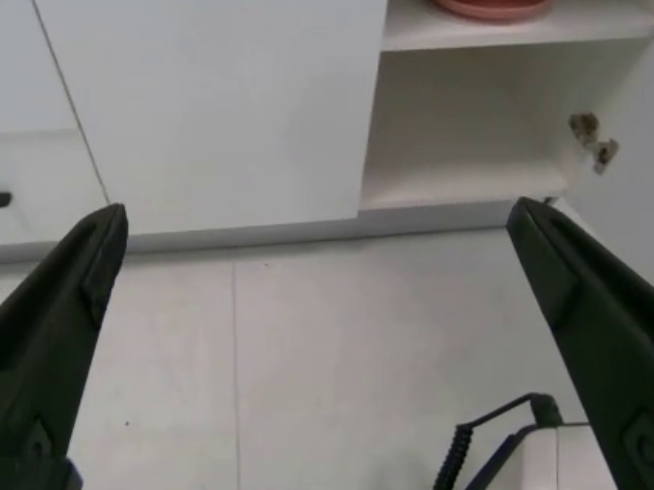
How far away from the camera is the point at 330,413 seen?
74.3cm

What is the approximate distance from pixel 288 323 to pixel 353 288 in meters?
0.134

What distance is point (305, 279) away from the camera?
2.936 ft

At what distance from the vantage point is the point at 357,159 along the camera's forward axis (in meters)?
0.763

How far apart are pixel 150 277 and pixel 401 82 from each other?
0.649 meters

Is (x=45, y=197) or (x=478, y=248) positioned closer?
(x=45, y=197)

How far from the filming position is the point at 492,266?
3.085 ft

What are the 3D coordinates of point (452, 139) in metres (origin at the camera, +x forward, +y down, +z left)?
(0.972, -0.197, -0.234)

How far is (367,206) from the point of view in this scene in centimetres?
86.1

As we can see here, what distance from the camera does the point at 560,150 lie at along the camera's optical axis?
0.914 metres

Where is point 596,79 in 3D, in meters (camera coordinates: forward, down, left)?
(0.819, -0.257, -0.417)

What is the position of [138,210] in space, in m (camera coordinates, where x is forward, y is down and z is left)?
(0.750, -0.051, 0.286)

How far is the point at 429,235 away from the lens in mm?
975

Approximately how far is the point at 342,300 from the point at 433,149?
0.330 metres

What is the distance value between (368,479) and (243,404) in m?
0.205

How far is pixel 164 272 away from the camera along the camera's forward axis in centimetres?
88.2

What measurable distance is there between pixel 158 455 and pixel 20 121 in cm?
48.2

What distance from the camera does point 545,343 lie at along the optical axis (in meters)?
0.841

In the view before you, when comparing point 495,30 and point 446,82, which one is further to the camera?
point 446,82

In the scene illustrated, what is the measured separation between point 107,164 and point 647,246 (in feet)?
2.584
